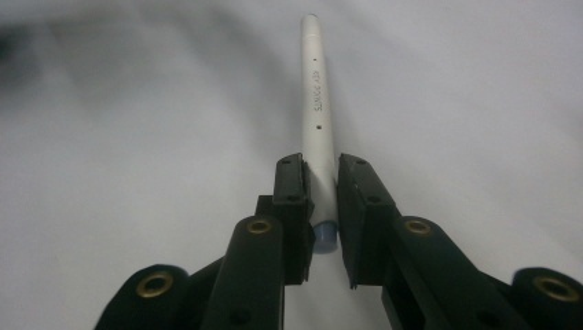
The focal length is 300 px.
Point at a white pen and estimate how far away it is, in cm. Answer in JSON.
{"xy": [318, 147], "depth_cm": 9.9}
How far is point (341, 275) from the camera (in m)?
0.149
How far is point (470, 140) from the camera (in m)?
0.185
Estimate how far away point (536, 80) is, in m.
0.208
